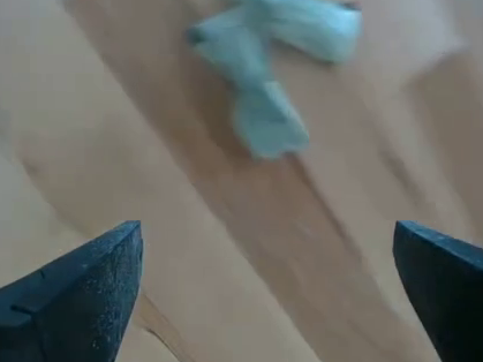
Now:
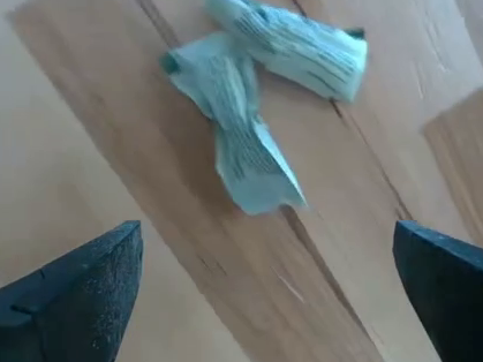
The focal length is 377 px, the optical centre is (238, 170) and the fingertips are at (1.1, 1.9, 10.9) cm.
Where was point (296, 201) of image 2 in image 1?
[301, 145]
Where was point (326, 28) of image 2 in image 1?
[324, 1]
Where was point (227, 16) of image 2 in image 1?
out of view
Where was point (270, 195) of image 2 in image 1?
[278, 142]
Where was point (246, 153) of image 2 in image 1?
[257, 108]
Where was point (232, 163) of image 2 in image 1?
[246, 116]
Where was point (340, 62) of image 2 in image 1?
[335, 29]
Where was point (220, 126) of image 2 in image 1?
[236, 86]
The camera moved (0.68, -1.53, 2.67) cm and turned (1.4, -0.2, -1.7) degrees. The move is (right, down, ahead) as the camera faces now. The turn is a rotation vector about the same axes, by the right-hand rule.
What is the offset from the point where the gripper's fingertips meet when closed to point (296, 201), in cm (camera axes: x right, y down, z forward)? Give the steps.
Same point in image 1: (301, 145)
Lens distortion: small
Without the rotation = (301, 145) rotated by (-1.4, 0.2, 1.7) degrees = (303, 156)
Shift in y = 156 - 201 = -45 px
Pixels from centre = 156 - 170 = -14 px
Depth = (focal length × move down - pixels from centre × move ahead) / shift = (377 × (-1.53) - (-14) × 2.67) / (-45) = (-576.81 - (-37.38)) / (-45) = -539.43 / (-45) = 12.0 cm
Right of the camera = (x - centre x) × depth / focal length = (296 - 238) × 12.0 / 377 = 1.8 cm
Down from the camera = (y - centre y) × depth / focal length = (201 - 170) × 12.0 / 377 = 1.0 cm
From the fingertips = (right, down, depth) - fingertips = (1.8, 1.0, 12.0) - (1.1, 1.9, 10.9) = (0.7, -0.9, 1.1) cm
Is that point where the fingertips would close? maybe
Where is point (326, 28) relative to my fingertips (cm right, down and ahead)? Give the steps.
Same point in image 1: (324, 1)
Lens distortion: small
Without the rotation = (324, 1) rotated by (-1.4, 0.2, 1.7) degrees = (329, 14)
Shift in y = 14 - 28 = -14 px
Pixels from centre = 14 - 170 = -156 px
Depth = (focal length × move down - pixels from centre × move ahead) / shift = (377 × (-1.53) - (-156) × 2.67) / (-14) = (-576.81 - (-416.52)) / (-14) = -160.29 / (-14) = 11.4 cm
Right of the camera = (x - centre x) × depth / focal length = (326 - 238) × 11.4 / 377 = 2.7 cm
Down from the camera = (y - centre y) × depth / focal length = (28 - 170) × 11.4 / 377 = -4.3 cm
From the fingertips = (right, down, depth) - fingertips = (2.7, -4.3, 11.4) - (1.1, 1.9, 10.9) = (1.6, -6.2, 0.5) cm
Is that point where the fingertips would close? no
